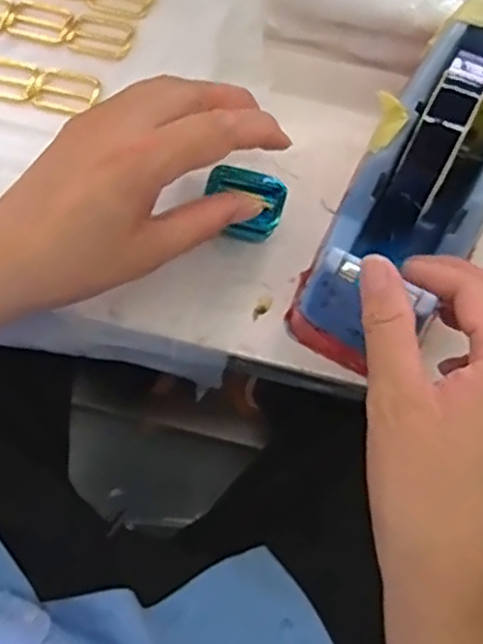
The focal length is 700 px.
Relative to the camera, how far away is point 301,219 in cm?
45.0

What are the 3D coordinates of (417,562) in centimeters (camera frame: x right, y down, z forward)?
(6.5, 8.9, 27.2)

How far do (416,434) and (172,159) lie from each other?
0.533 feet

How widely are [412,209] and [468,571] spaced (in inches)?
7.22

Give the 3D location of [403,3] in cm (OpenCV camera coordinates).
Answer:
(9.9, -19.8, 42.2)

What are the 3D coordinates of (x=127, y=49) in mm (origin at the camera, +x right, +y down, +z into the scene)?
(-81, -193, 475)

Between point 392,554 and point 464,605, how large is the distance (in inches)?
1.16

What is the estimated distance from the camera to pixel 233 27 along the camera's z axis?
1.442 feet

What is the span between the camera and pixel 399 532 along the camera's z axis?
0.909 ft

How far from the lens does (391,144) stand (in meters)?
0.368

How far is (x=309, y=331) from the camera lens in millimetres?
412

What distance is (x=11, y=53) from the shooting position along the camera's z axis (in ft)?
1.554

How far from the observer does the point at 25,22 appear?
1.569 ft

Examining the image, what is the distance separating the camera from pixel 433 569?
10.56 inches

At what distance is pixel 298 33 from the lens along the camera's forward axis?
18.01 inches
